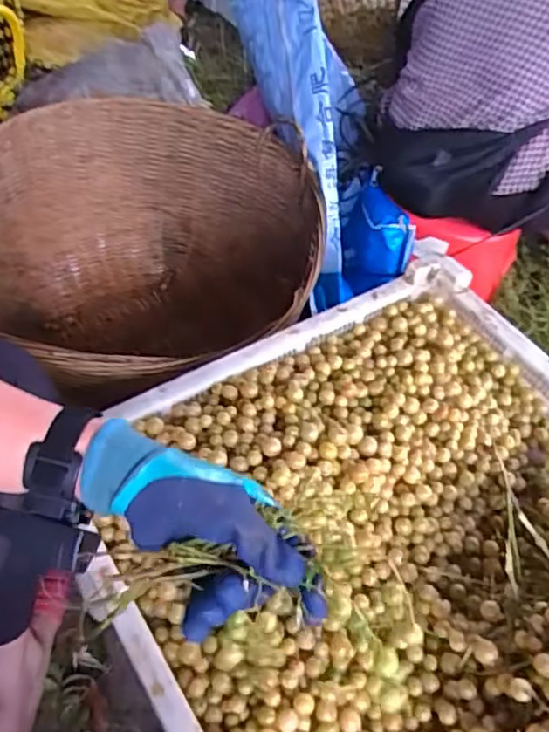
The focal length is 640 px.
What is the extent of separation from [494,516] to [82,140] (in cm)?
86.6

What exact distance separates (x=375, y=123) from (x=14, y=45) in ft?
2.063

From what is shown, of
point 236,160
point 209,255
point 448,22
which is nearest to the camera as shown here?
point 448,22

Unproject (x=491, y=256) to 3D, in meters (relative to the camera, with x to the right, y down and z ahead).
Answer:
(0.363, -0.184, 1.096)

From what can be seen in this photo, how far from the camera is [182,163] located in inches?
44.39

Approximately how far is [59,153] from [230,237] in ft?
1.097

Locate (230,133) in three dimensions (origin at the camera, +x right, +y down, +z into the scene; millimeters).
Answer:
(-73, -385, 1055)

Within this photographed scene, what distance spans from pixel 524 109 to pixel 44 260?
2.670ft

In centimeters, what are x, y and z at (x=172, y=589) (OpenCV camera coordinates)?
(-9.3, 20.2, 57.4)

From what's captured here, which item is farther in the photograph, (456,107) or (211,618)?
(456,107)

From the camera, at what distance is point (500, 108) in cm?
95.7

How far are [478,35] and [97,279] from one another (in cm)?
74.8

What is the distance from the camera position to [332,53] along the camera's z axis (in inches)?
49.08

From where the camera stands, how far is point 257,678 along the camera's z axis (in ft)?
1.806

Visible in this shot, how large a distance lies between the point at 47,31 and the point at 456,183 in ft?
2.849

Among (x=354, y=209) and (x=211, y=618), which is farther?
(x=354, y=209)

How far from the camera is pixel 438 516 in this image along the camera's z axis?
0.669 metres

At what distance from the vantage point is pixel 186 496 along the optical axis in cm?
38.1

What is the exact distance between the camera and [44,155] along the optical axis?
1.041 metres

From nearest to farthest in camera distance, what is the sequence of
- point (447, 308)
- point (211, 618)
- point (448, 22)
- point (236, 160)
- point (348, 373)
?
point (211, 618), point (348, 373), point (447, 308), point (448, 22), point (236, 160)

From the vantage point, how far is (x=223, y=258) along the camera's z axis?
1.223 m

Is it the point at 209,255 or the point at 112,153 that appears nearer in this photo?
the point at 112,153

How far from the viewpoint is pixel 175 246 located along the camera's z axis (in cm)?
124.7
